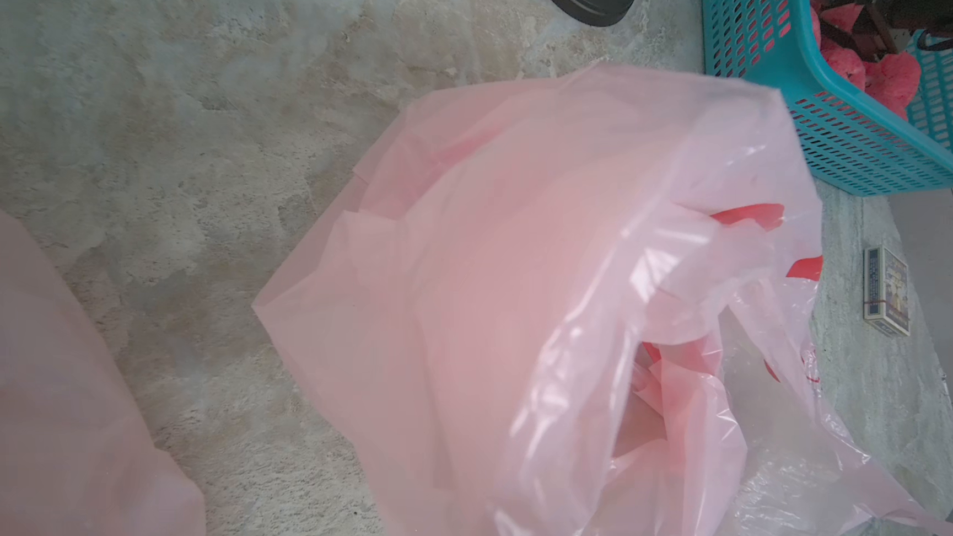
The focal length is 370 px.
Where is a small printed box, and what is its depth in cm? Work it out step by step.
Position in the image: (883, 268)
Edges: (886, 248), (886, 333)
Apparent size = 333 - 248 = 85 px
Real size: about 9.5 cm
Depth = focal length * real size / apparent size = 370 * 9.5 / 85 = 41.4 cm
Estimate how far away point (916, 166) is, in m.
0.363
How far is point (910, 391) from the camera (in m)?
0.451
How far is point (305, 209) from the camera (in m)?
0.198
